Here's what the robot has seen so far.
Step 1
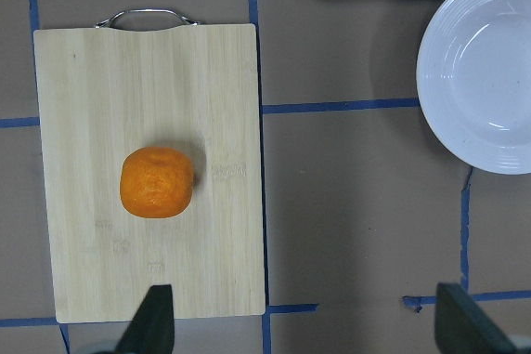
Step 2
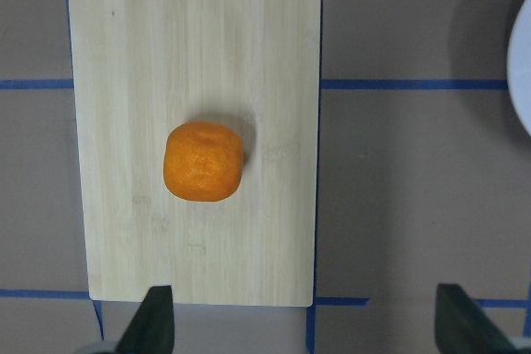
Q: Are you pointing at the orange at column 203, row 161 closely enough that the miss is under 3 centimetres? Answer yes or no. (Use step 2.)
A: No.
